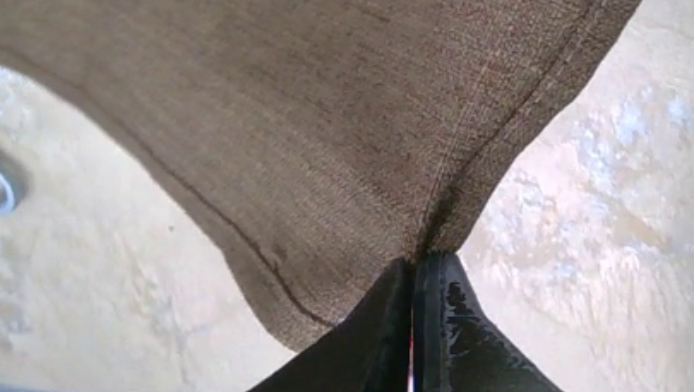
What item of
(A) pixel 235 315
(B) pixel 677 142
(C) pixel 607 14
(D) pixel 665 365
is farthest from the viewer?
(A) pixel 235 315

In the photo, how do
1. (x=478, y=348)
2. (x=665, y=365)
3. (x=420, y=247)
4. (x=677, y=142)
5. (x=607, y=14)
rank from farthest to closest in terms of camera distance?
1. (x=665, y=365)
2. (x=677, y=142)
3. (x=420, y=247)
4. (x=607, y=14)
5. (x=478, y=348)

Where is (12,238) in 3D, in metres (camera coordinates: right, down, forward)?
(-0.174, 0.022, 0.423)

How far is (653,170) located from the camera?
0.296 metres

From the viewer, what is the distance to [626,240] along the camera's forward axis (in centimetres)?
31.9

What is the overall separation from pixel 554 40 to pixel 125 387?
1.305 ft

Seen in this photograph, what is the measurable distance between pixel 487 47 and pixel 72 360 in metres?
0.393

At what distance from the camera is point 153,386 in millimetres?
464

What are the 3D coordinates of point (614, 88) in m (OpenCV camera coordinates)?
(0.107, -0.043, 0.282)

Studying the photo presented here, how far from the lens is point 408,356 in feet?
0.346

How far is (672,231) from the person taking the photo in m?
0.310

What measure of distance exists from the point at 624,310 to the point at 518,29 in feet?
0.786

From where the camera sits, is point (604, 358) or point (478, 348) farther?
point (604, 358)

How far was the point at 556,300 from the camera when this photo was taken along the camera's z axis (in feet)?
1.143

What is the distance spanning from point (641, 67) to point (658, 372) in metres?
0.167

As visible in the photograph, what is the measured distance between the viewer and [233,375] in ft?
1.439

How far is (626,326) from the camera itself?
0.345 meters

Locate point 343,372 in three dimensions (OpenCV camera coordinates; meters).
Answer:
(0.000, 0.021, 0.091)

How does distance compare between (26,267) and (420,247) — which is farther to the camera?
(26,267)

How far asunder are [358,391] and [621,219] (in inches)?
10.20

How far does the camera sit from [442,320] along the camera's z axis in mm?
108

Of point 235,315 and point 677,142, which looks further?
point 235,315

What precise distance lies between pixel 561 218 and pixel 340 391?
257 mm
